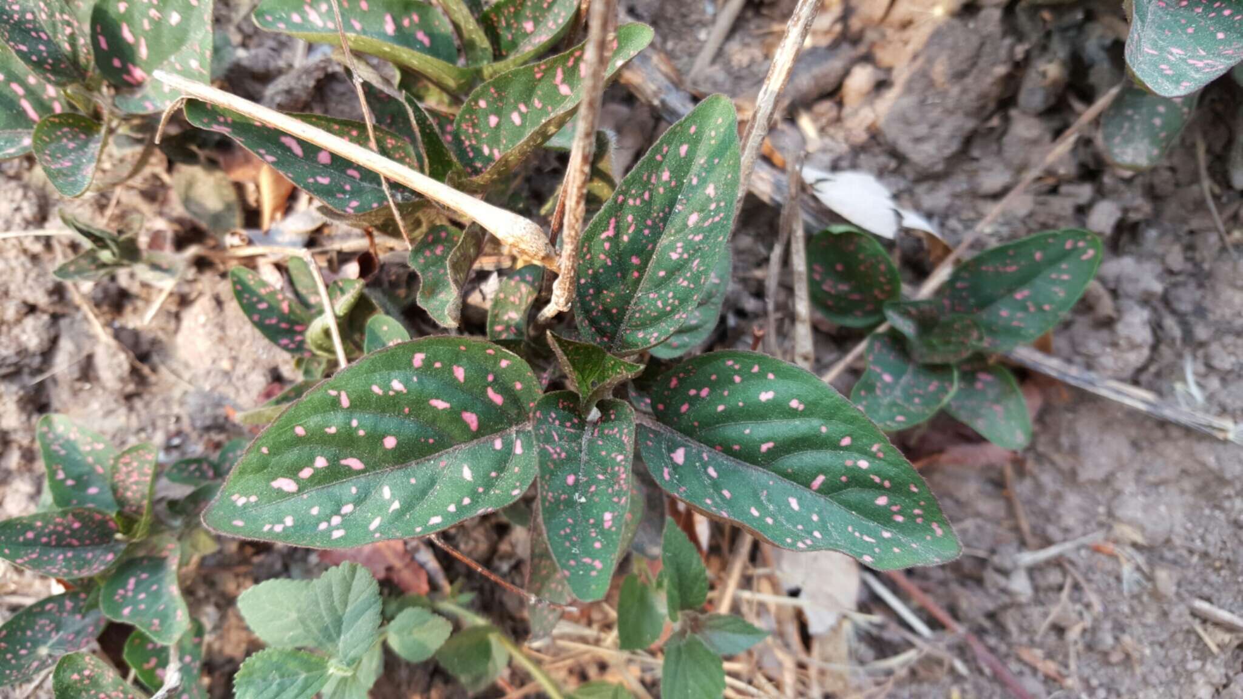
Estimate the distance from the camera to the pale dry stick at <386, 168>. Give it in cm. Close to 13.9 cm.
For my lab report, what is the width of the pink-speckled green leaf at <388, 449> (cm)? About 2.9 cm across.
how far is the pink-speckled green leaf at <388, 449> from the pale dry stick at <386, 168> in real life
Give it in cm. 4.6 cm
